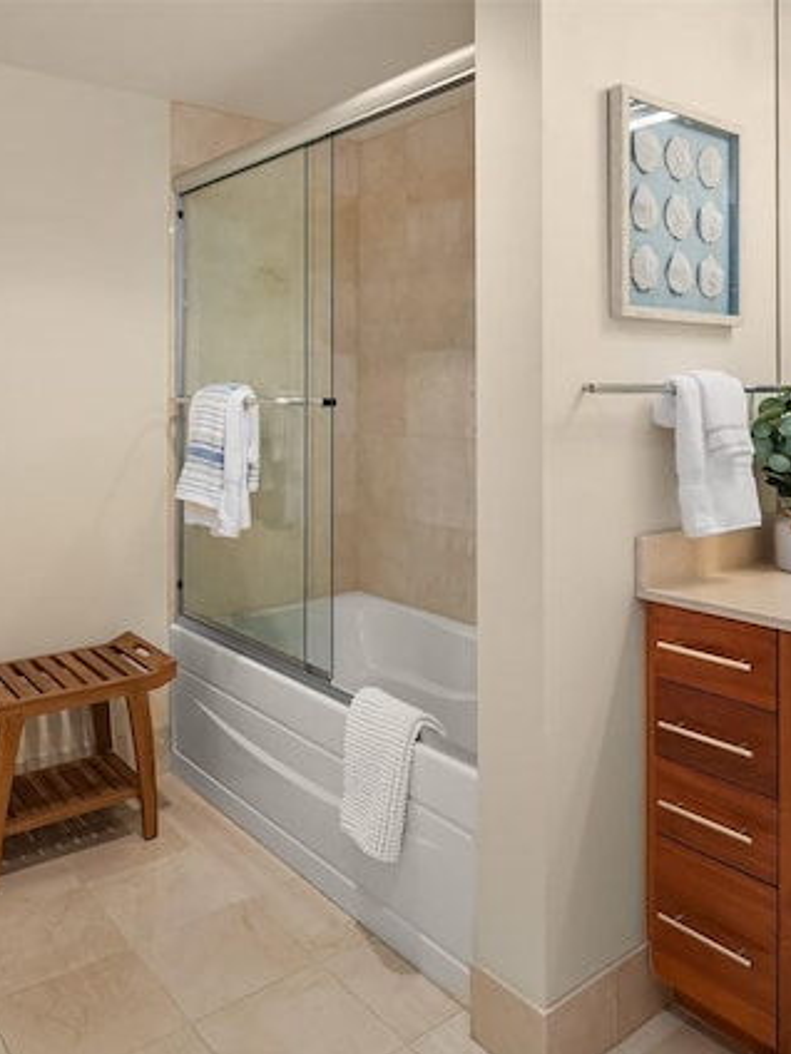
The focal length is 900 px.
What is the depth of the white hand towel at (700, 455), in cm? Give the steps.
Edges: (696, 370), (715, 536)
True size ≈ 33.8 cm
Size in the image = √((715 - 696)² + (536 - 370)²) = 167 px
Distance = focal length · true size / size in the image = 900 · 33.8 / 167 = 182.2 cm
